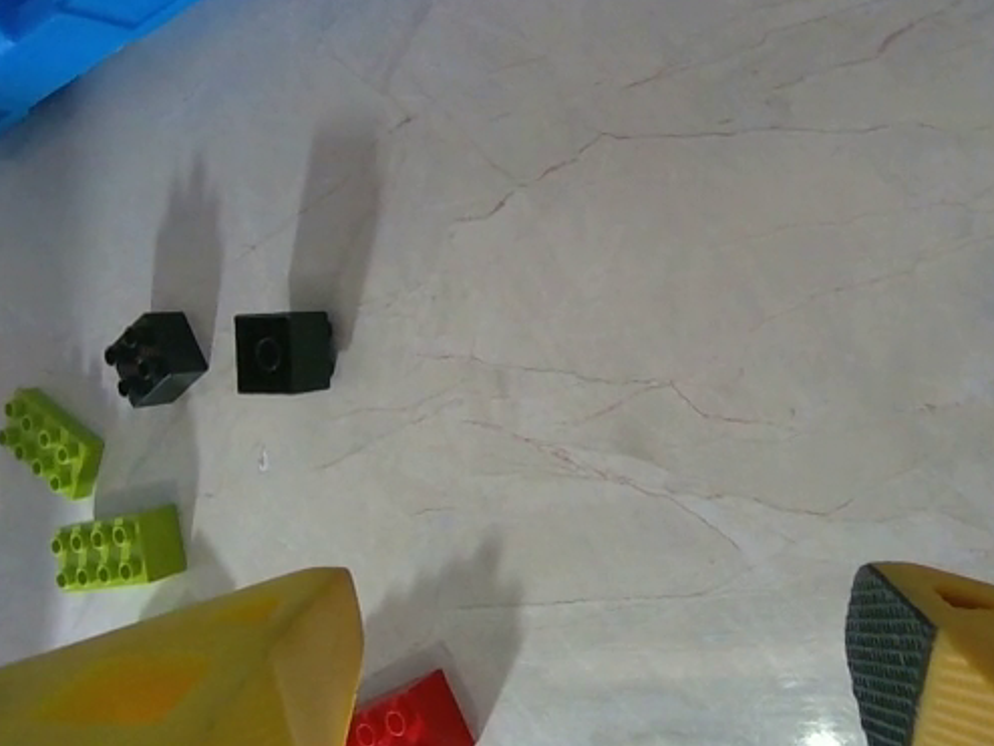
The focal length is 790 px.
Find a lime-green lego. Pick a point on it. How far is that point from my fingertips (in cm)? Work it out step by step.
Where the fingertips would meet: pixel (604, 608), depth ≈ 9.3 cm
Lime-green lego: pixel (45, 437), depth ≈ 39.0 cm
Ahead = object depth - fingertip depth = 39.0 - 9.3 = 29.7 cm
Right of the fingertips ≈ -27.4 cm
Down from the fingertips ≈ 2.8 cm
Distance = sqrt(ahead^2 + right^2 + down^2) = sqrt(29.7^2 + (-27.4)^2 + 2.8^2) = 40.5 cm
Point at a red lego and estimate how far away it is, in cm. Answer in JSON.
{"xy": [407, 738], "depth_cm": 28.6}
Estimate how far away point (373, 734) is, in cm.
28.8
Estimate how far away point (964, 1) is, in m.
0.219
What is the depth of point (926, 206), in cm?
22.5
